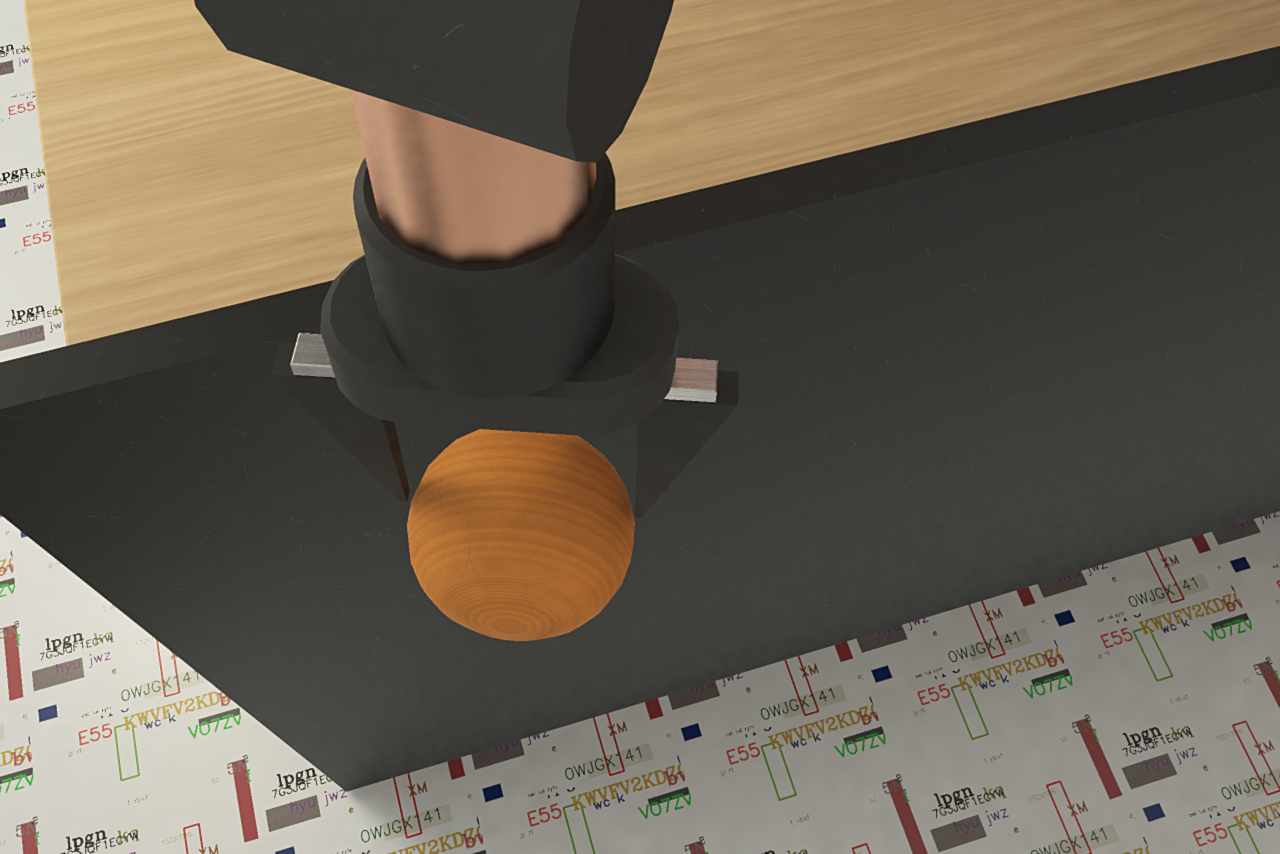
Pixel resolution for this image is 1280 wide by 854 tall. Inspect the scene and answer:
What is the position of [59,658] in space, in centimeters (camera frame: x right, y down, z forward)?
(-56.8, 22.7, 123.3)

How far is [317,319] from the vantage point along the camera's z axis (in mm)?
482

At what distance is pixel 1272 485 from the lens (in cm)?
119.2

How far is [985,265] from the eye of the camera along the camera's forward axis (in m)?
0.601

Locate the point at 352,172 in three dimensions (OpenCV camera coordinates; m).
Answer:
(-0.160, -0.142, 0.700)

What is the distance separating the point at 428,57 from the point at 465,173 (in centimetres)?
4.2

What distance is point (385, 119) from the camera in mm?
268

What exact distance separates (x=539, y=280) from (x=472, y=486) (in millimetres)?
137

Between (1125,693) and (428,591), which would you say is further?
(1125,693)

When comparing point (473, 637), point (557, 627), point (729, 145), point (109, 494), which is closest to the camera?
point (557, 627)

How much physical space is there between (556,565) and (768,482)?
37.1 centimetres

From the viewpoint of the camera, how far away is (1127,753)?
1.200 m

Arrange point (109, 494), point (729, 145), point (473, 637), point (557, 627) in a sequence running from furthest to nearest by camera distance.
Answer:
point (473, 637), point (729, 145), point (109, 494), point (557, 627)

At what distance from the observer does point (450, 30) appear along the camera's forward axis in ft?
0.752

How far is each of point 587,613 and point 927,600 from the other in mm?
809

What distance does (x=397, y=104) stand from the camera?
0.861 feet

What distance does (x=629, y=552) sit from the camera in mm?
450

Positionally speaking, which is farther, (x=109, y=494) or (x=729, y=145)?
(x=729, y=145)

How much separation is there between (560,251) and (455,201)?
32 mm

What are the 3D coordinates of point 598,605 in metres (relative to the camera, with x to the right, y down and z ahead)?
(-0.015, 0.063, 0.445)

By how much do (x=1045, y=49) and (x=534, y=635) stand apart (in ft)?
1.644

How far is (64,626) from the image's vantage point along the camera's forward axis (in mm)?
1247

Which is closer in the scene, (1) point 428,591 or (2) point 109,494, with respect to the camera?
(1) point 428,591
